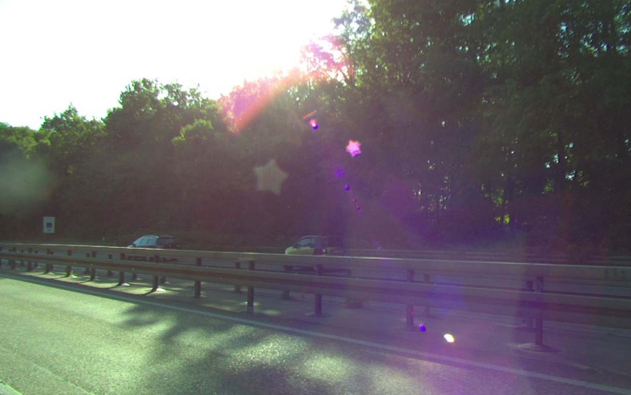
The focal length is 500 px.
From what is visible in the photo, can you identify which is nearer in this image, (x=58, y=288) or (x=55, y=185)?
(x=58, y=288)

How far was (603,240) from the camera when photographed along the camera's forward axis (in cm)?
2034

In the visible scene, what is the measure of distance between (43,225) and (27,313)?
58624 mm

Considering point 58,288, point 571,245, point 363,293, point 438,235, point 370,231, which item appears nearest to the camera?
point 363,293

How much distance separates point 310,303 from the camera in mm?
11940

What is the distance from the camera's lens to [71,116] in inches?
2530

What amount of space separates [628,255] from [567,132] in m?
5.05

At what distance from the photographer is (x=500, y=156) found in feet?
76.1

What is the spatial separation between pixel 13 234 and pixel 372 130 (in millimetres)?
67013

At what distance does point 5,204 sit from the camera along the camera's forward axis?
253 feet

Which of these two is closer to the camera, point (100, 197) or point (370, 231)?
point (370, 231)

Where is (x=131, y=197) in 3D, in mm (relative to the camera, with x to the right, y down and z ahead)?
(-17069, 82, 48860)

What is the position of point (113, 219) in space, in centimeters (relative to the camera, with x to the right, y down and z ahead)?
(-2032, 223, 5319)

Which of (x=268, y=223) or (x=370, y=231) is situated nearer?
(x=370, y=231)

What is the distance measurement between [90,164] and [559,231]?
56.9 m

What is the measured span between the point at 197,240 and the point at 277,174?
29.8 ft

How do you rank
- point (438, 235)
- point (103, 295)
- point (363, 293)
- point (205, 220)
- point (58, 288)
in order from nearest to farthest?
1. point (363, 293)
2. point (103, 295)
3. point (58, 288)
4. point (438, 235)
5. point (205, 220)

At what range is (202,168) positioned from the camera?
37.4m

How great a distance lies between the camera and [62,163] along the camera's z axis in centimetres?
6079

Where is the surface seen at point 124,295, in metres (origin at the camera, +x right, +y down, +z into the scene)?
(-4.47, 2.28, 12.24)

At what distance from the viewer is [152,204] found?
1936 inches

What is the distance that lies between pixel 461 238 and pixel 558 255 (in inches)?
263

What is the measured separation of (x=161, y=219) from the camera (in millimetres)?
47648
